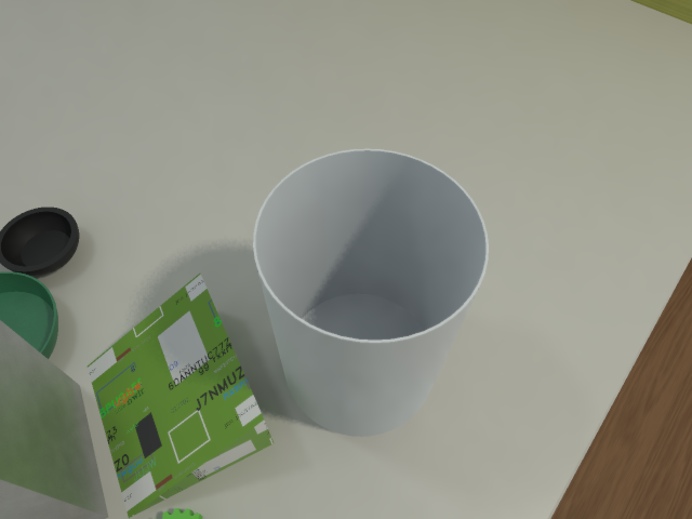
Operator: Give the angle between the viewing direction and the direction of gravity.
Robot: 33°
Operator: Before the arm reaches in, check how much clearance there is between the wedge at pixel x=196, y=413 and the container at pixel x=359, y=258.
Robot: 0.024 metres
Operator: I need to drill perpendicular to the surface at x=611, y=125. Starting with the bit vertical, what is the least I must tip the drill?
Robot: 0°
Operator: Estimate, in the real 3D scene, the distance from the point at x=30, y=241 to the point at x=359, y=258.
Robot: 0.281 metres
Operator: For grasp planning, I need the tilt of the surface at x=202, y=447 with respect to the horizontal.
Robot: 30°
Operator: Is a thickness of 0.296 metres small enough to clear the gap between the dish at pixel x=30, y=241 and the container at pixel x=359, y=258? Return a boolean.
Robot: False
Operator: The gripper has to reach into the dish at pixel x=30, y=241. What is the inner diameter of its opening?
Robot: 0.054 metres
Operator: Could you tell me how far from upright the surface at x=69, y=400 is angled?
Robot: 0°
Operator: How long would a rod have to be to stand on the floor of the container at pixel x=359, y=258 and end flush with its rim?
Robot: 0.160 metres
